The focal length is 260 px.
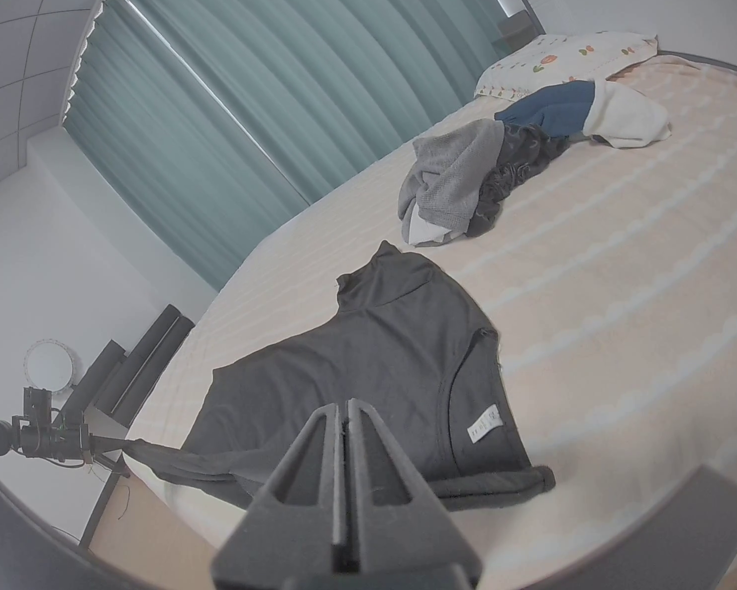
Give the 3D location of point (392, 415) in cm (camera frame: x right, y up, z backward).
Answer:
(2.7, -12.6, -26.2)

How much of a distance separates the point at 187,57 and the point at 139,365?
7.914 feet

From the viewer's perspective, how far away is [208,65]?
1.069 meters

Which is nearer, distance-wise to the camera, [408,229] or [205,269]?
[408,229]

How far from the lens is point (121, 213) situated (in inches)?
68.71

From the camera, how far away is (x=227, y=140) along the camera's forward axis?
1423 mm

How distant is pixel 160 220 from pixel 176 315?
0.944 meters

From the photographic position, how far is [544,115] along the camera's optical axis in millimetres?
347

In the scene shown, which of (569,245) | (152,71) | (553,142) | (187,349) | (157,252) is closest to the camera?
(569,245)

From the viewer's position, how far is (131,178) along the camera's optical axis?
1605 mm

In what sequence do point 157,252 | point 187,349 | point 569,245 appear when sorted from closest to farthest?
1. point 569,245
2. point 187,349
3. point 157,252

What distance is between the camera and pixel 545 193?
34.3cm

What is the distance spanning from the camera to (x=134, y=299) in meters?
1.803

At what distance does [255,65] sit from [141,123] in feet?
3.698

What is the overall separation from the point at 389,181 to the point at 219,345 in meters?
0.785

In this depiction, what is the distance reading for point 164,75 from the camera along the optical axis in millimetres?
1068

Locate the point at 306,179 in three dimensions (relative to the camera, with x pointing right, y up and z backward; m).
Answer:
(-0.408, 0.779, -1.607)

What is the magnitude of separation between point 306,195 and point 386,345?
161.4cm

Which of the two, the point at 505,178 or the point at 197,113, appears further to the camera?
the point at 197,113

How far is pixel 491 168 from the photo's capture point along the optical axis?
382 mm

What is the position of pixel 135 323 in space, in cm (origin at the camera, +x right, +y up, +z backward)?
(-208.4, -30.4, -177.8)

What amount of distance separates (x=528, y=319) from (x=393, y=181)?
27.96 inches

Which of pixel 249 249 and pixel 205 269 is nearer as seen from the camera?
pixel 249 249
